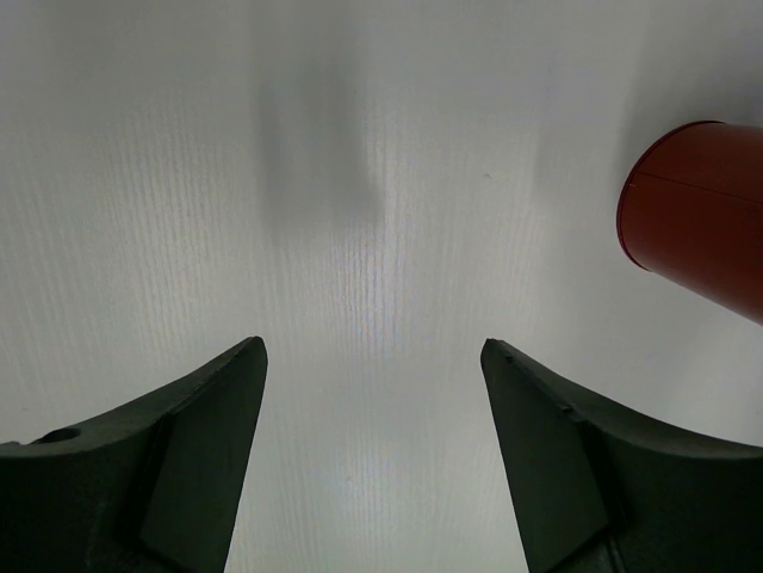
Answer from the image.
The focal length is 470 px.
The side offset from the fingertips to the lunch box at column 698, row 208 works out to 14.3 centimeters to the right.
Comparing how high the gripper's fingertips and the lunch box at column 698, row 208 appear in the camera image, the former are lower.
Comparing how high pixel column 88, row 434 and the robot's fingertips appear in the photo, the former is lower.
